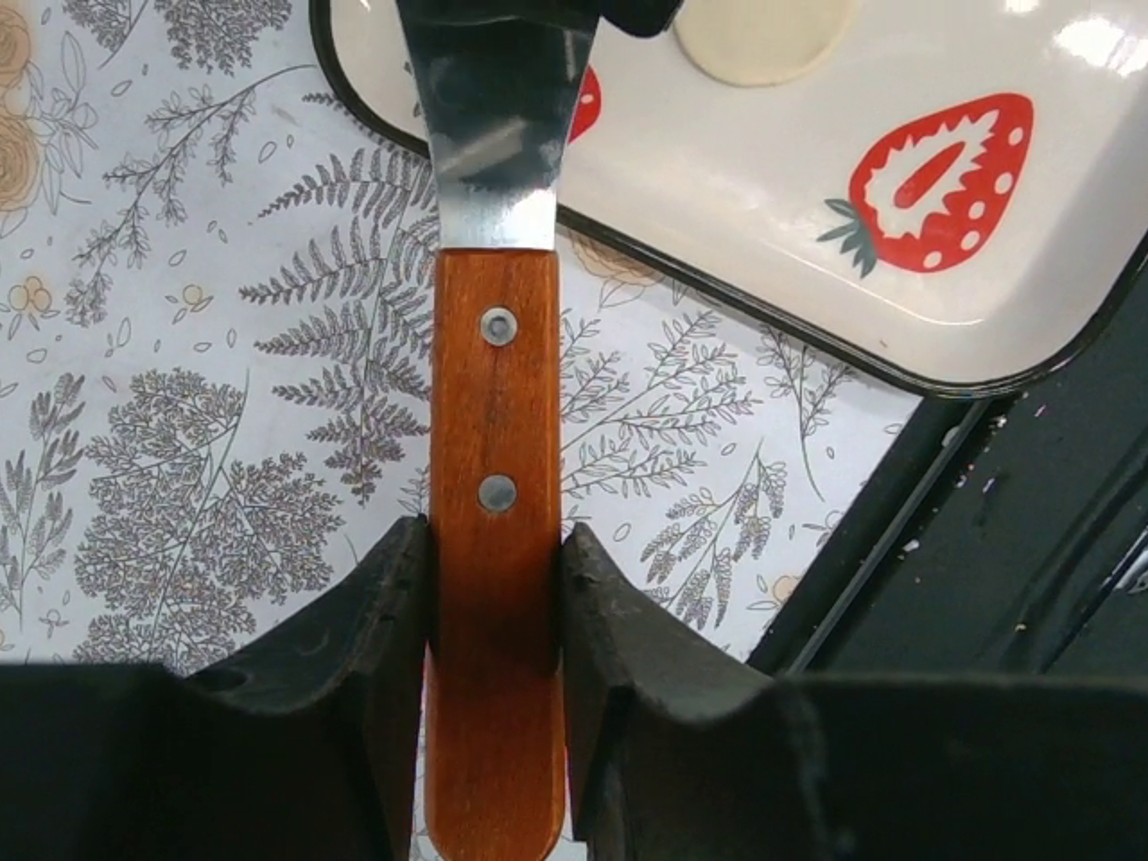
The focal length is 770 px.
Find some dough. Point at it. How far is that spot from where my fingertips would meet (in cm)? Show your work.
Where the fingertips would meet: at (492, 536), depth: about 14.9 cm
Dough: at (756, 40), depth: about 24.0 cm
Ahead = object depth - fingertip depth = 24.0 - 14.9 = 9.1 cm
Right of the fingertips: about 8.1 cm
Down from the fingertips: about -14.3 cm
Total distance = sqrt(ahead^2 + right^2 + down^2) = sqrt(9.1^2 + 8.1^2 + (-14.3)^2) = 18.8 cm
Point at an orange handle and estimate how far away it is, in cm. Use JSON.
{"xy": [492, 671], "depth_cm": 13.4}
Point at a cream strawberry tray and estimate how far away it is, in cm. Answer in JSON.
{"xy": [910, 201], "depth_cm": 24.1}
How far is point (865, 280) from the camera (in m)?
0.25
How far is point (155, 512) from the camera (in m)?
0.30
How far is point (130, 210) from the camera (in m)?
0.28
